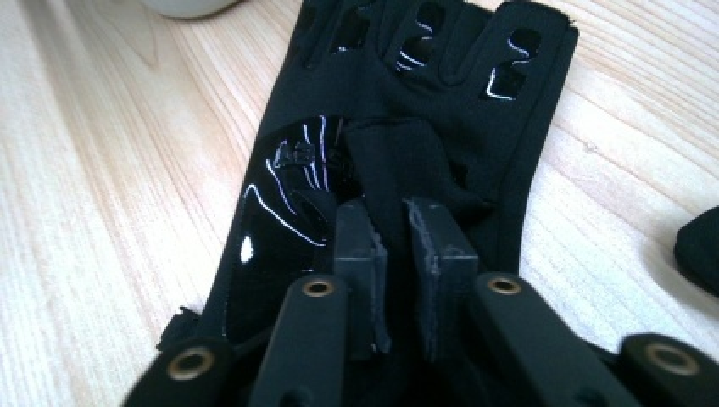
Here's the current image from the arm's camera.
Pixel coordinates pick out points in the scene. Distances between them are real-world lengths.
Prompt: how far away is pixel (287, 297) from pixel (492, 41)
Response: Around 9.2 centimeters.

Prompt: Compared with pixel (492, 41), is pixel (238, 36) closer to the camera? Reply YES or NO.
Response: NO.

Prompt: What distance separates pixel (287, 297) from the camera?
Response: Around 6.3 centimeters.

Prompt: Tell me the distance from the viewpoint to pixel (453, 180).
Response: Around 9.6 centimeters.

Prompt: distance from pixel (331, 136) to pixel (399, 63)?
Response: Around 3.1 centimeters.

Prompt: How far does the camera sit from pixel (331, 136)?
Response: Around 10.1 centimeters.

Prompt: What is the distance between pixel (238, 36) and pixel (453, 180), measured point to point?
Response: Around 11.8 centimeters.

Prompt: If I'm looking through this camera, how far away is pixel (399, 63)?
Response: Around 10.9 centimeters.

